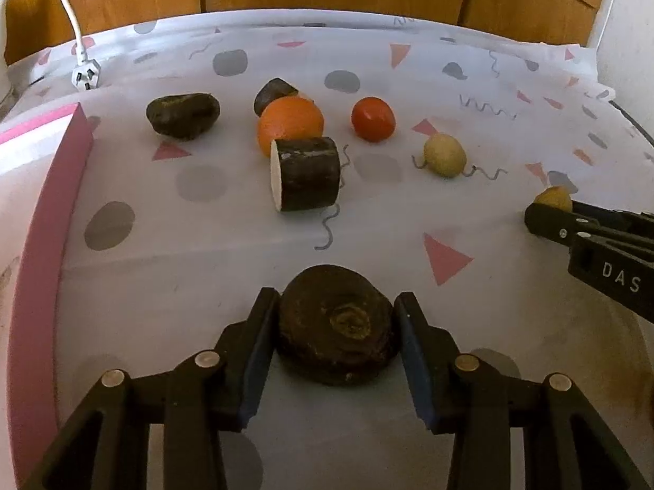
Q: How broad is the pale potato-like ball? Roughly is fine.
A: Close to 3 cm.
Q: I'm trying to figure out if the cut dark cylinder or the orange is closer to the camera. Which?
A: Should be the cut dark cylinder.
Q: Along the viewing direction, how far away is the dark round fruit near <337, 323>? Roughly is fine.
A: Its depth is about 10 cm.
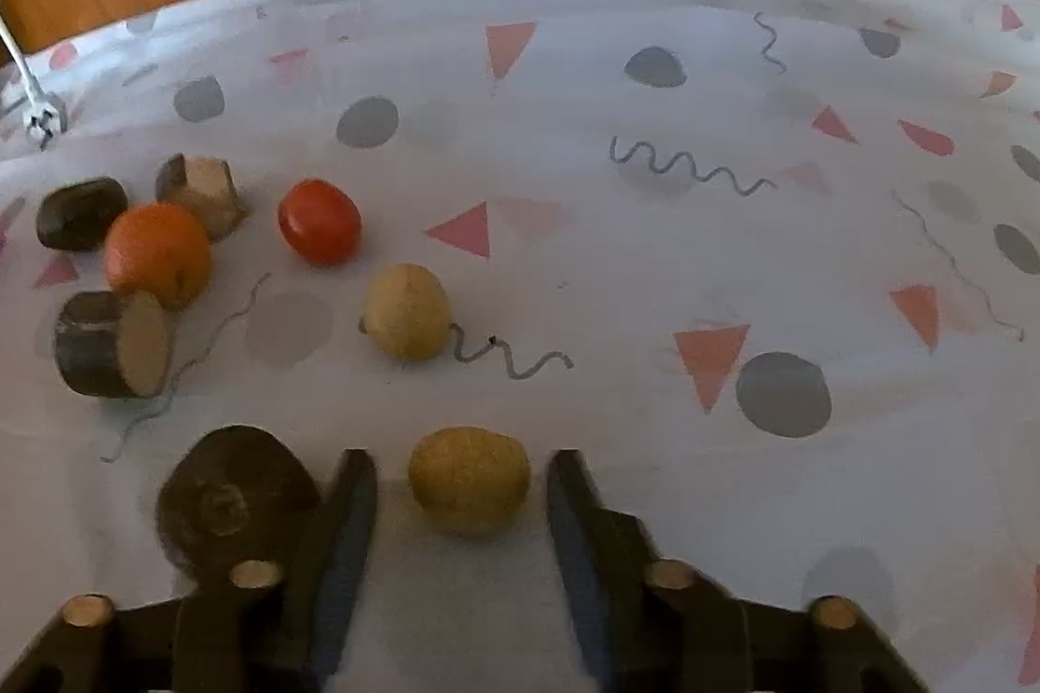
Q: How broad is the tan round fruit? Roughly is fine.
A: Close to 3 cm.
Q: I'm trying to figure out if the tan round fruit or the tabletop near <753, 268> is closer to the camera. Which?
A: Should be the tan round fruit.
